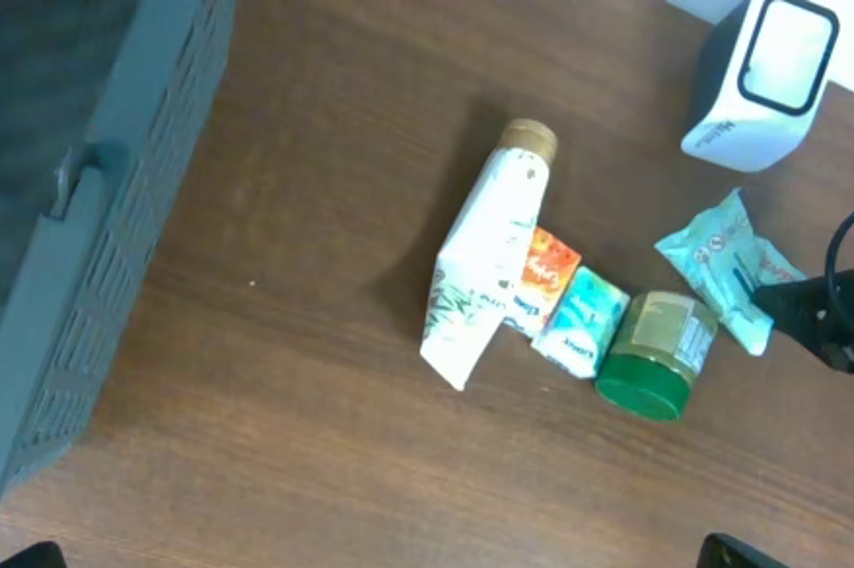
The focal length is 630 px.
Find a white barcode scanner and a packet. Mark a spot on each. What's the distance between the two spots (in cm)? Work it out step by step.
White barcode scanner: pixel (767, 51), depth ~ 50.7 cm
Packet: pixel (728, 261), depth ~ 53.0 cm
Offset across the image ~ 16.9 cm
Depth offset = 53.0 - 50.7 = 2.3 cm
Total distance = sqrt(offset across the image**2 + depth offset**2) = sqrt(16.9**2 + 2.3**2) = 17.1 cm
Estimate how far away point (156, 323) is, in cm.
45.2
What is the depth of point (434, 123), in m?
0.519
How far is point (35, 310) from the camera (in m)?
0.189
